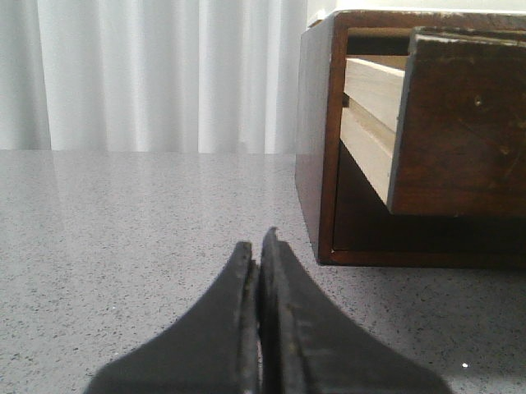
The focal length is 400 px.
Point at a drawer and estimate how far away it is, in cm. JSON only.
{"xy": [433, 130], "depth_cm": 17.1}
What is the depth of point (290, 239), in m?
0.405
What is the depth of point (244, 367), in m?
0.066
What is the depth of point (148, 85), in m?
0.739
